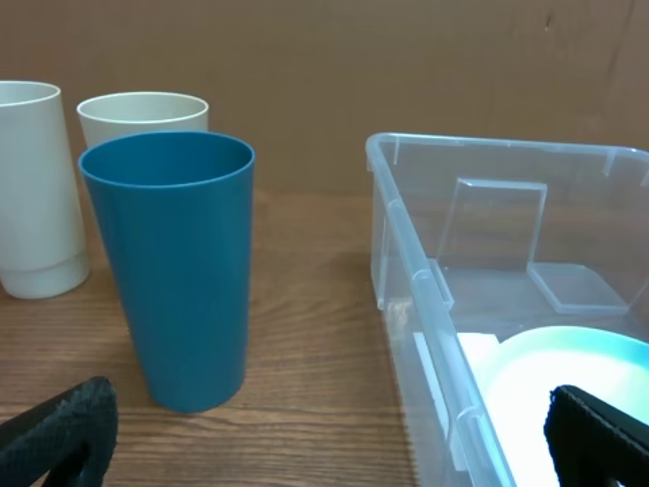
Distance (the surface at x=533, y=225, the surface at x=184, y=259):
14 in
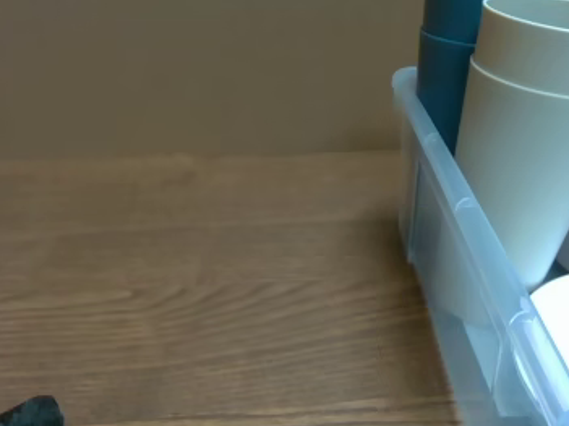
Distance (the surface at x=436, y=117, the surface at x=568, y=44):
5 in
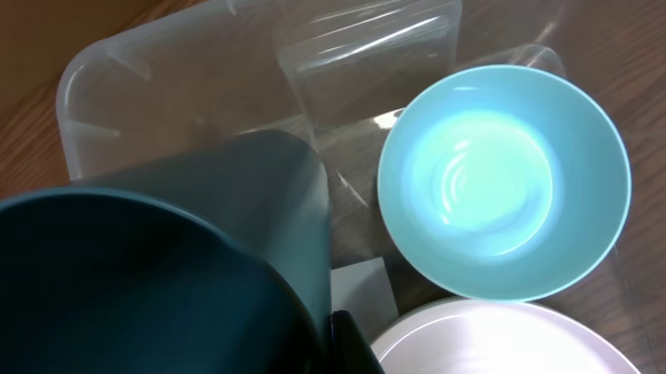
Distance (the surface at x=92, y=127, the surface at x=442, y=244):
8 in
